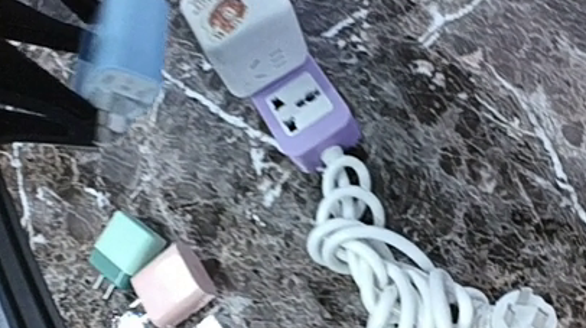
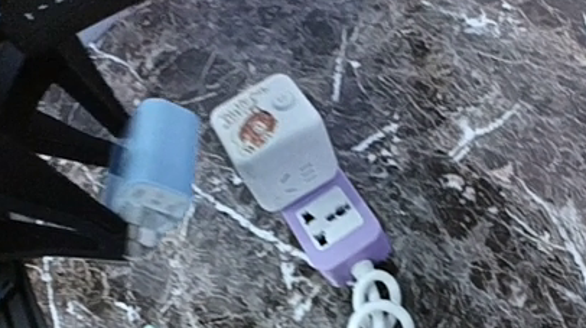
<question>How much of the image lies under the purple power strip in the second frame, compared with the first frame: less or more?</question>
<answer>less</answer>
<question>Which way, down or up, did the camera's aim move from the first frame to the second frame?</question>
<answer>up</answer>
